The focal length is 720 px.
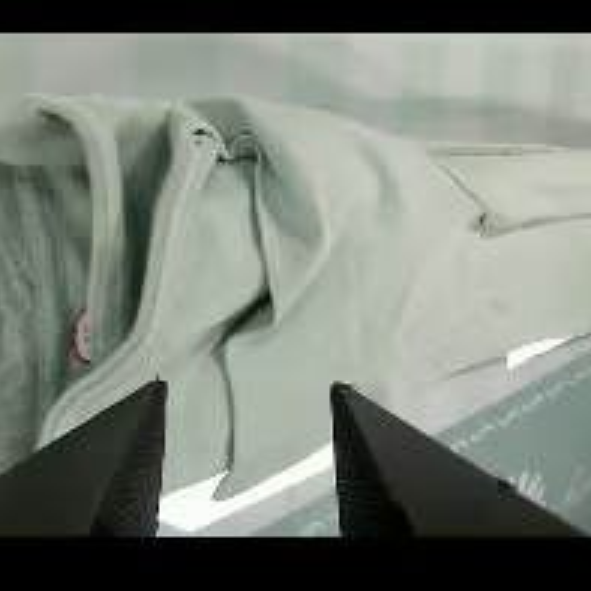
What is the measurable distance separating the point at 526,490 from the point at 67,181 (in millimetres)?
455

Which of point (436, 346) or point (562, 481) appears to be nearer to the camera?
point (436, 346)

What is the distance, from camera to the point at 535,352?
53.0 centimetres

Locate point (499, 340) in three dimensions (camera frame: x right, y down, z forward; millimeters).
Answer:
(136, 30, 490)

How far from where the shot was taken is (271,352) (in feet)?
1.115

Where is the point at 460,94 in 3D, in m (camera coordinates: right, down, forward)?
(0.091, -0.112, 0.405)

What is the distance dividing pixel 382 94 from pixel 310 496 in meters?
0.211

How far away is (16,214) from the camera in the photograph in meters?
0.242

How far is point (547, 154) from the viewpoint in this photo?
1.563 feet

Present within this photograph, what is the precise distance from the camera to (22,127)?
0.237 metres

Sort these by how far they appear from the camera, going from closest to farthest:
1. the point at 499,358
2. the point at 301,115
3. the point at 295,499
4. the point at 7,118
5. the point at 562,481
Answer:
the point at 7,118, the point at 301,115, the point at 295,499, the point at 499,358, the point at 562,481

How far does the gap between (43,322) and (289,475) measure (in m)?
0.164

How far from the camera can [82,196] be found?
0.257 metres

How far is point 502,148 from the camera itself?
445 millimetres

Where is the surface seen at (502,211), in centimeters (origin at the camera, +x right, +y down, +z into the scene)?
(12.5, -5.1, 44.2)

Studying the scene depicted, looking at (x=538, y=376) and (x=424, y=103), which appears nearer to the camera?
(x=424, y=103)

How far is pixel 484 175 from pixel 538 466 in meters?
0.266

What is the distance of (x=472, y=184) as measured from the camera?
41.8cm

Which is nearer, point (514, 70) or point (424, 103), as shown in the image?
point (424, 103)

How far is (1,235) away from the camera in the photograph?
0.239 metres

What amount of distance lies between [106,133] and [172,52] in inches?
1.94

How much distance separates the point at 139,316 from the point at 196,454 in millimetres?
82

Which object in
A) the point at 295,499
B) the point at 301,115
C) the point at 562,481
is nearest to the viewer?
the point at 301,115
